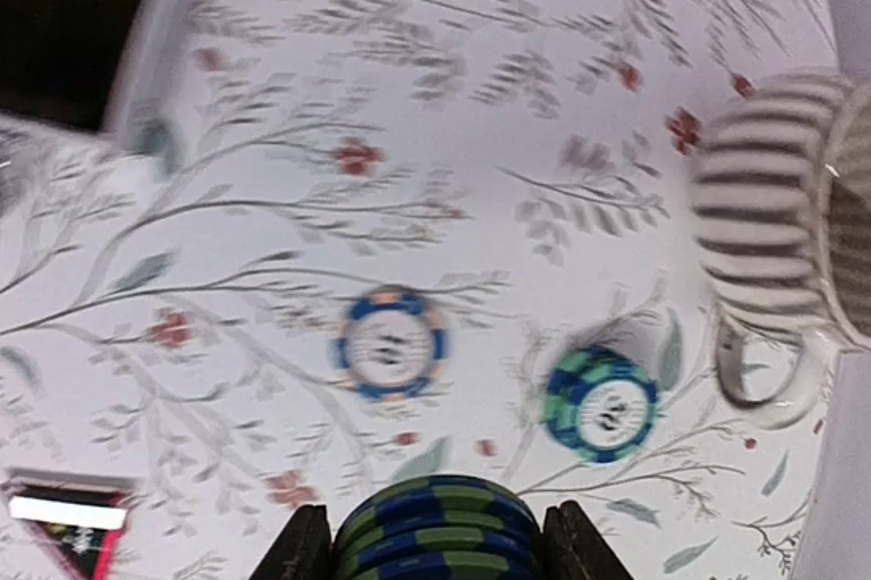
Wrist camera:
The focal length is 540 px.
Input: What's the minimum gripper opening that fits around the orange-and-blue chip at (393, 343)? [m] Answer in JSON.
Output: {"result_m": 0.04}
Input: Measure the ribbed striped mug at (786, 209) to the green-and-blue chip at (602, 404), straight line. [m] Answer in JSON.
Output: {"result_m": 0.09}
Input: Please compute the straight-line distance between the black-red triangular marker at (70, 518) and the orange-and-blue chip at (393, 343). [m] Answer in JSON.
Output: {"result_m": 0.16}
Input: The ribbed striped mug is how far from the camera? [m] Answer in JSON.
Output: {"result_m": 0.13}
